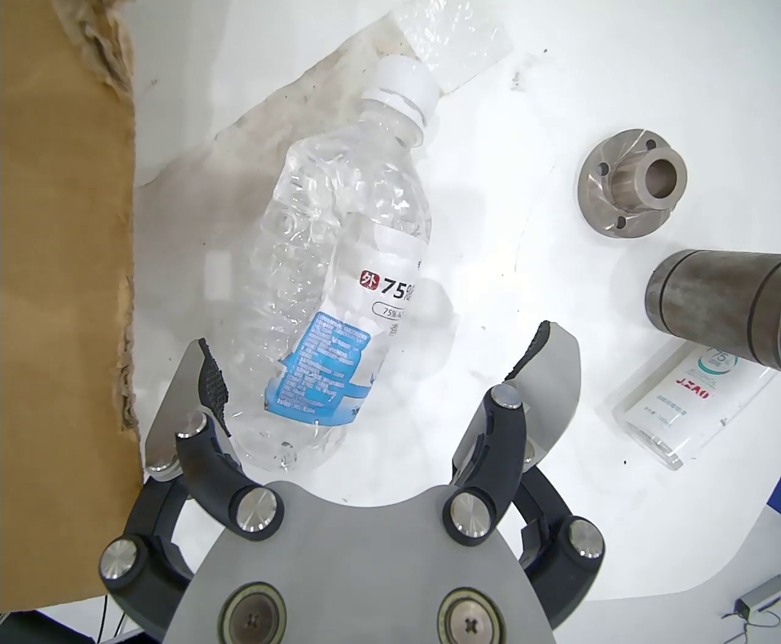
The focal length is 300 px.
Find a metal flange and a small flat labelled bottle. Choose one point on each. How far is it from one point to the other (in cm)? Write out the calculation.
Metal flange: at (634, 186), depth ≈ 13.3 cm
Small flat labelled bottle: at (689, 396), depth ≈ 15.2 cm
Offset across the image ≈ 12.1 cm
Depth offset = 15.2 − 13.3 = 1.9 cm
Distance = √(offset across the image² + depth offset²) = √(12.1² + 1.9²) = 12.2 cm
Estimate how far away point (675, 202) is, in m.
0.135
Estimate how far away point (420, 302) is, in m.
0.172
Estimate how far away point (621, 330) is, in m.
0.174
